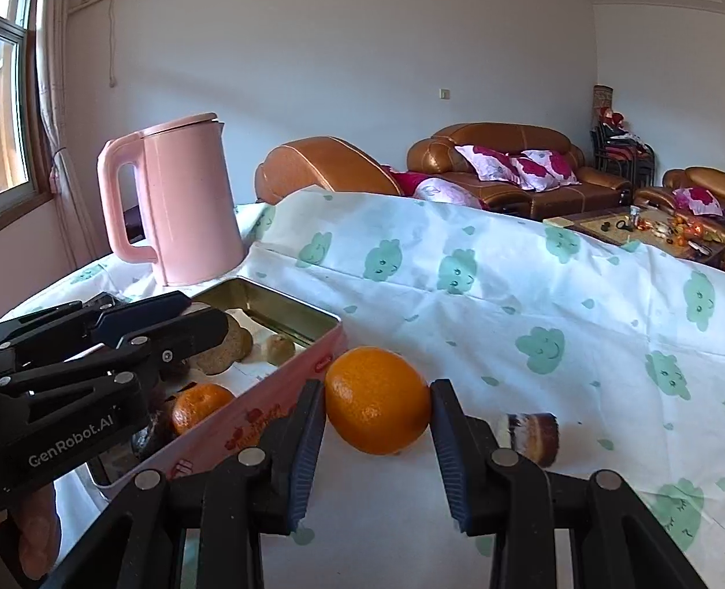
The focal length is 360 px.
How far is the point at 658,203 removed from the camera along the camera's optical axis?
90.77 inches

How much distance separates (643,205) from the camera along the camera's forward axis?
2.427 m

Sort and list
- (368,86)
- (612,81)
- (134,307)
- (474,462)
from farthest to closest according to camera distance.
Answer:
(612,81) → (368,86) → (134,307) → (474,462)

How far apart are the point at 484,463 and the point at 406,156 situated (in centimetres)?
287.1

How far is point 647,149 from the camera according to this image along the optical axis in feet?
9.074

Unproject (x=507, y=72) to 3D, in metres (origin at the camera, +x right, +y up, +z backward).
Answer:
(1.358, 2.120, -2.686)

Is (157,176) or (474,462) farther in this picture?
(157,176)

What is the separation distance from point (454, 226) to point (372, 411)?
13.22 inches

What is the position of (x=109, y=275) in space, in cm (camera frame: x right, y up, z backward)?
(-37.8, 2.9, -43.0)

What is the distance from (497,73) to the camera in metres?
2.649

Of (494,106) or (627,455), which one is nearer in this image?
(627,455)

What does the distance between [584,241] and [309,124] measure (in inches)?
92.53

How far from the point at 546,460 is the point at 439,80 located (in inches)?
120.11

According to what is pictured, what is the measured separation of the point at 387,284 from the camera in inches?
15.44

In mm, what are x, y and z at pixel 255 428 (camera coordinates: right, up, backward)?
(-65, -80, -196)

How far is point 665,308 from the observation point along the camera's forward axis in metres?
0.265

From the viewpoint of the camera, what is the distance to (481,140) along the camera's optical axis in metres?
2.560

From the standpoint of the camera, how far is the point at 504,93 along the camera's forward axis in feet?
9.072

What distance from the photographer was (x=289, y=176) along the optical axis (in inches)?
58.76

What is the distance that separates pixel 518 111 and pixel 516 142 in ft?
1.773

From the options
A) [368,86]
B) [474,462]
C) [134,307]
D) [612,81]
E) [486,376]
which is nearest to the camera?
[474,462]

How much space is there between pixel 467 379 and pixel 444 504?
0.338 feet

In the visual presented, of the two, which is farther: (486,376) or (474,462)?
(486,376)
